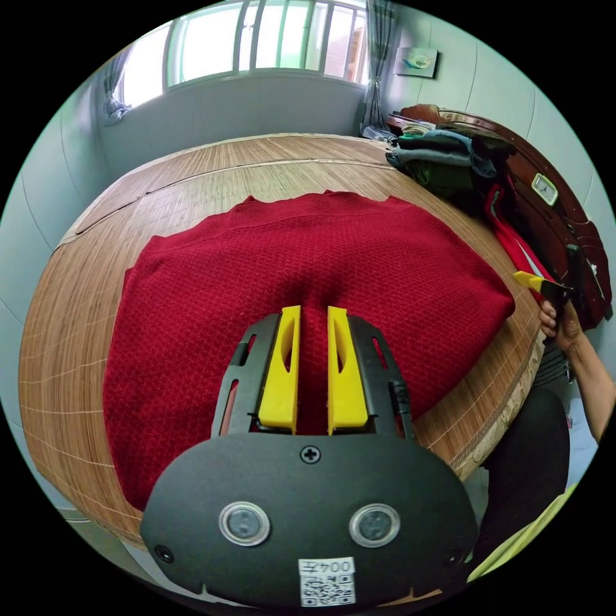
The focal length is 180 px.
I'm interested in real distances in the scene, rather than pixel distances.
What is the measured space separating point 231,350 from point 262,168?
0.623 metres

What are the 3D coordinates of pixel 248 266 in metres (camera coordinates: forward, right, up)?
(0.209, -0.074, 0.058)

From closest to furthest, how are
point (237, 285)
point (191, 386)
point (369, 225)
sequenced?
point (191, 386), point (237, 285), point (369, 225)

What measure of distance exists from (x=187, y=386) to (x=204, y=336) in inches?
2.01

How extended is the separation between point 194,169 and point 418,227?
2.701 ft

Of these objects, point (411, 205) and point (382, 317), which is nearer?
point (382, 317)

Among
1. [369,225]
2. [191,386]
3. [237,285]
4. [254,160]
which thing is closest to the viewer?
[191,386]

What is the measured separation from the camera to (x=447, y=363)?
0.155 m

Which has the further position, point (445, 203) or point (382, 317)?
point (445, 203)

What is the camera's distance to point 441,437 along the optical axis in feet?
0.494

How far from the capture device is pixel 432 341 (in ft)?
0.549

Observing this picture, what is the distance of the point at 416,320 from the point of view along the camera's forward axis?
0.180 metres

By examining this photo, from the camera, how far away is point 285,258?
0.725 feet

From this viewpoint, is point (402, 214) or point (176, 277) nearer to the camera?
point (176, 277)

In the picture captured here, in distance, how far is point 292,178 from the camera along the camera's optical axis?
0.440m

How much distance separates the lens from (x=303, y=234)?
9.91 inches

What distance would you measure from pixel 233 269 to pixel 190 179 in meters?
0.574

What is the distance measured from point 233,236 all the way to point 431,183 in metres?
0.810

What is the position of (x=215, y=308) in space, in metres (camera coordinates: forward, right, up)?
(0.176, -0.099, 0.006)

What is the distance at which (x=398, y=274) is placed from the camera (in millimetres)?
219

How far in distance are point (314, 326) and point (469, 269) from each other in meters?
0.326

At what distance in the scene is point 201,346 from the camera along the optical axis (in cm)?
15.6

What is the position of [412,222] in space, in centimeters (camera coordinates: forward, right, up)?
(31.9, 22.0, 19.5)
